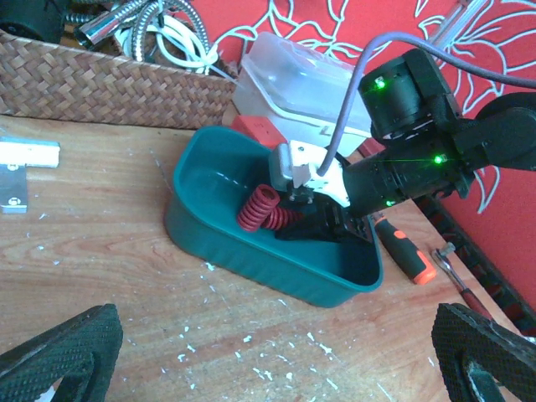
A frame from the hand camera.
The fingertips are 0.183 meters off the tabletop.
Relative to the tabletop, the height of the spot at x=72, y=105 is 0.027 meters.
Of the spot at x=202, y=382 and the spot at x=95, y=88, the spot at x=202, y=382 is lower.
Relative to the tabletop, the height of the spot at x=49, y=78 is 0.054 meters.
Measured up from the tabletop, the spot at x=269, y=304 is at 0.000 meters.
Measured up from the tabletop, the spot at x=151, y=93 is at 0.056 meters.
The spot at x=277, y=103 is 0.075 meters above the tabletop.
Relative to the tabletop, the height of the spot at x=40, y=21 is 0.099 meters.
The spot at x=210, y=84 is 0.081 meters above the tabletop.
